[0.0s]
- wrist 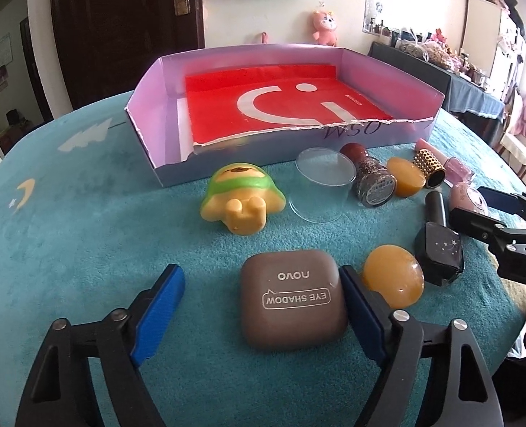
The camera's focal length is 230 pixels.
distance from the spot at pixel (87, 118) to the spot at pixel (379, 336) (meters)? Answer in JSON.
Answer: {"answer_m": 0.439}
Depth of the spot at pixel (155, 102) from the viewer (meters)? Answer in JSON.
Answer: {"answer_m": 0.191}
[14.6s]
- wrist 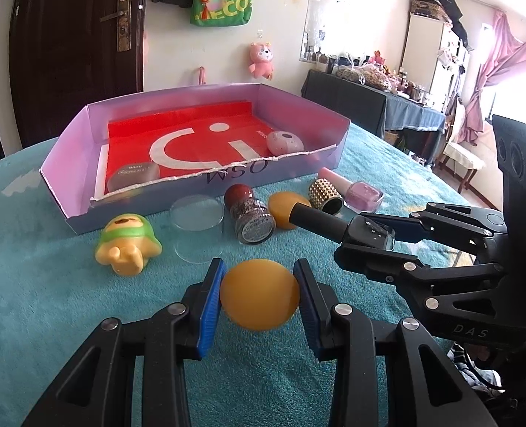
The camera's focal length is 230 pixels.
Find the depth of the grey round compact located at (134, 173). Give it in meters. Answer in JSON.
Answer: {"answer_m": 0.185}
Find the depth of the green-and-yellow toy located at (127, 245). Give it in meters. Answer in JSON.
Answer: {"answer_m": 0.119}
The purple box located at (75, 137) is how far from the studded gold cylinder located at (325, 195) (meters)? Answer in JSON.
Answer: {"answer_m": 0.280}
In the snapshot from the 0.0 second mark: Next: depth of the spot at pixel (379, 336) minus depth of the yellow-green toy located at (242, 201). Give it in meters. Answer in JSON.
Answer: {"answer_m": -0.051}
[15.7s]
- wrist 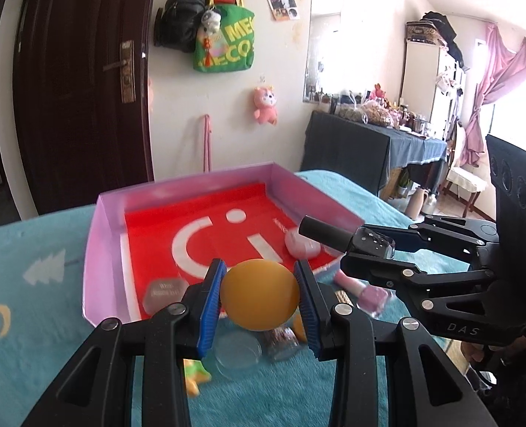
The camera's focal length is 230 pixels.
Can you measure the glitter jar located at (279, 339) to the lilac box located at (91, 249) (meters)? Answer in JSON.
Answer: {"answer_m": 0.210}
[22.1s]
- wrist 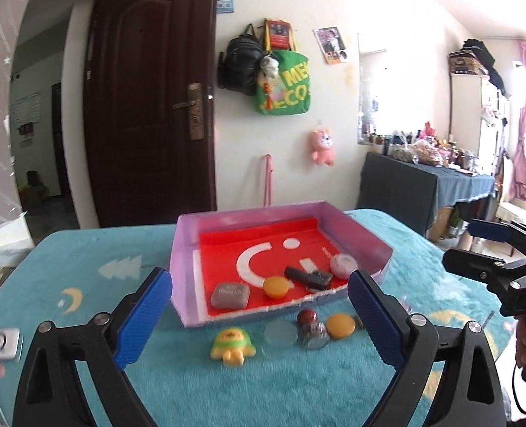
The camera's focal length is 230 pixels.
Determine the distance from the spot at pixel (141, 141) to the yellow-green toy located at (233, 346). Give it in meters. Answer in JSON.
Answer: {"answer_m": 1.066}
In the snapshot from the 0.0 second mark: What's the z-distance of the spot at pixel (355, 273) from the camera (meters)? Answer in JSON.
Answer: {"answer_m": 0.098}
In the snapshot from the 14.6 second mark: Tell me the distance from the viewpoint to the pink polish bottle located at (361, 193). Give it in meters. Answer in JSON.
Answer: {"answer_m": 0.212}
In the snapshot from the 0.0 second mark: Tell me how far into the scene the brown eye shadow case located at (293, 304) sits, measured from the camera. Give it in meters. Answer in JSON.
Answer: {"answer_m": 0.090}
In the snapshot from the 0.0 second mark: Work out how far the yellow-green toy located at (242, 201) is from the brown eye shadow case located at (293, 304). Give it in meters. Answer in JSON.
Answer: {"answer_m": 0.055}
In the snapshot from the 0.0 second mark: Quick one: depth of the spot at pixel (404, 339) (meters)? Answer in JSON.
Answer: {"answer_m": 0.056}
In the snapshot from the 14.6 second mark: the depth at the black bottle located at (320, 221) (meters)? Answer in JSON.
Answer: {"answer_m": 0.150}
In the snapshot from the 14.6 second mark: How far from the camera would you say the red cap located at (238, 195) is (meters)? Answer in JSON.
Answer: {"answer_m": 0.179}
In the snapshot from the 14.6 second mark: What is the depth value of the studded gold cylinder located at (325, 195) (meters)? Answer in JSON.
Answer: {"answer_m": 0.197}
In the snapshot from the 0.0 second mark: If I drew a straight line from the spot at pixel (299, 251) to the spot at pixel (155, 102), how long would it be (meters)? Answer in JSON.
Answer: {"answer_m": 0.198}
